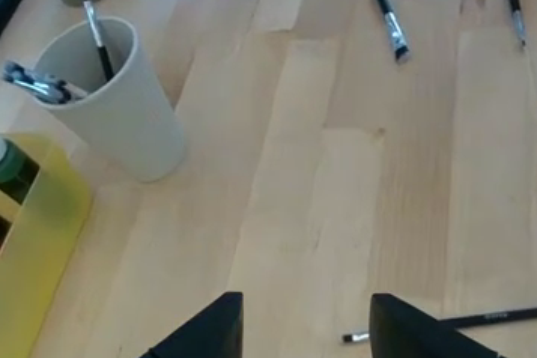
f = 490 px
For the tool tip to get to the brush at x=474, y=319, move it four inches to the right, three inches down and six inches forward.
